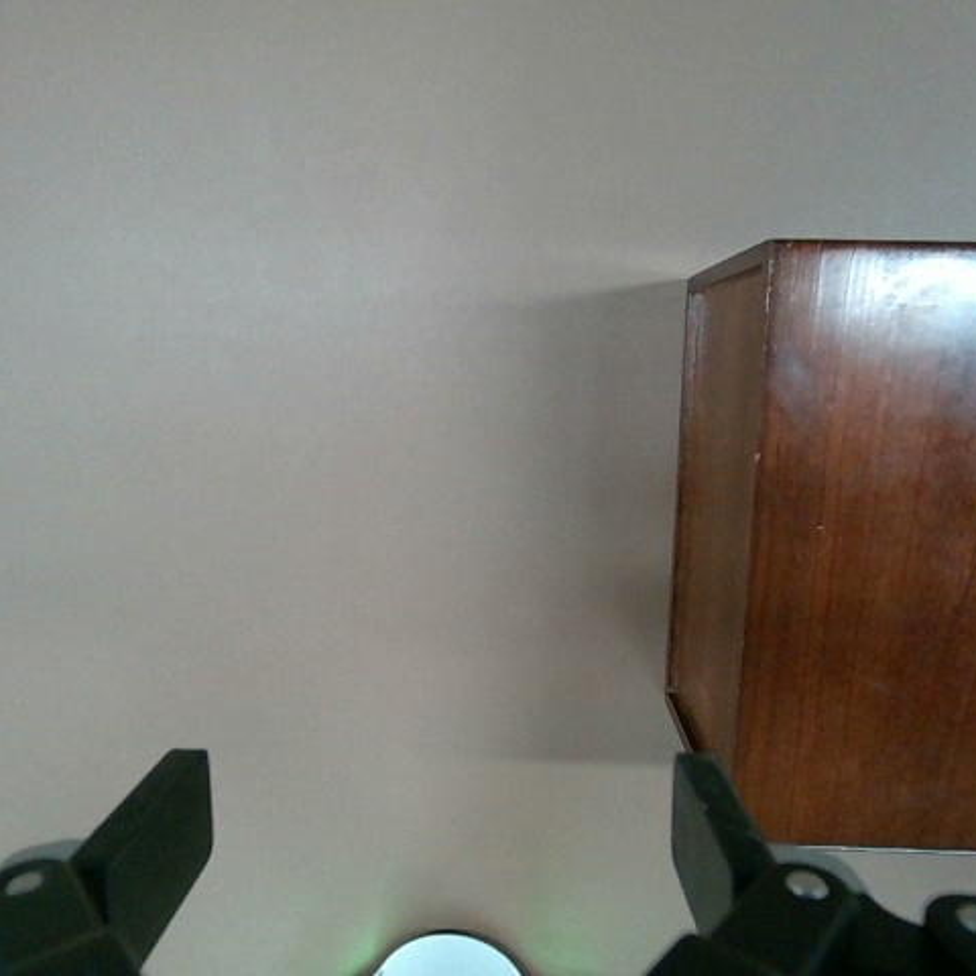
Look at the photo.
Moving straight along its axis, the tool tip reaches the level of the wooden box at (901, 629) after 10.5 in.
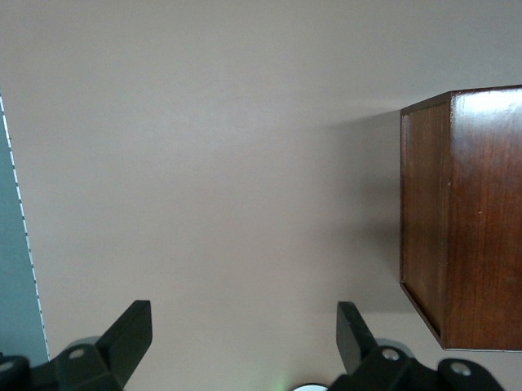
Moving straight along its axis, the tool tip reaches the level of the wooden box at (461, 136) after 9.1 in.
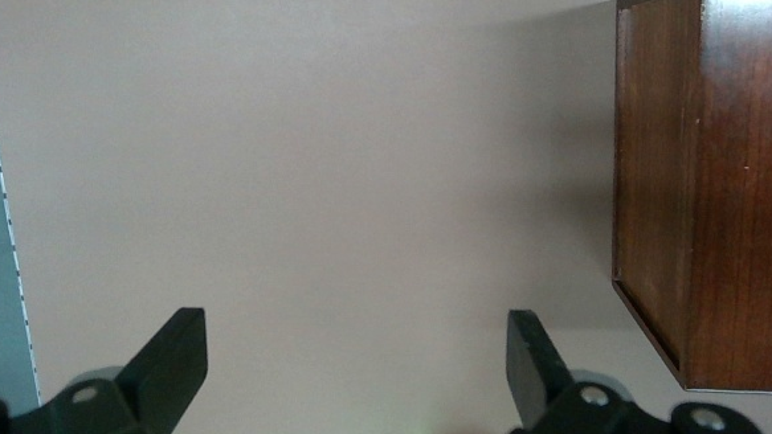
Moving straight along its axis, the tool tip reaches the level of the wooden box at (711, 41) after 9.1 in.
